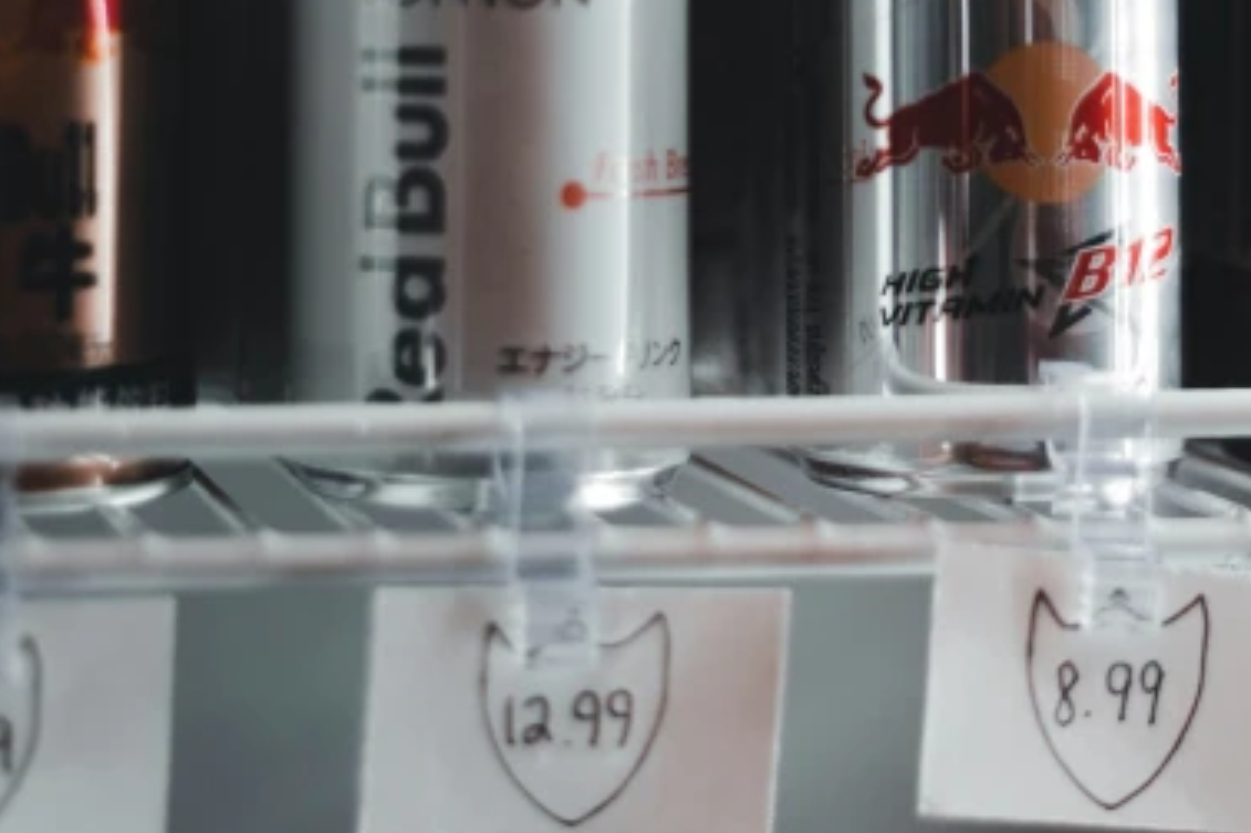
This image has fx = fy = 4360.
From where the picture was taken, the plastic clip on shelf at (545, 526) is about 53.6cm away.
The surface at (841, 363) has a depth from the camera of 57.4cm.
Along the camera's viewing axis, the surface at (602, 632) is 54.6cm out.
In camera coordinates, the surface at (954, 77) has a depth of 56.5cm.
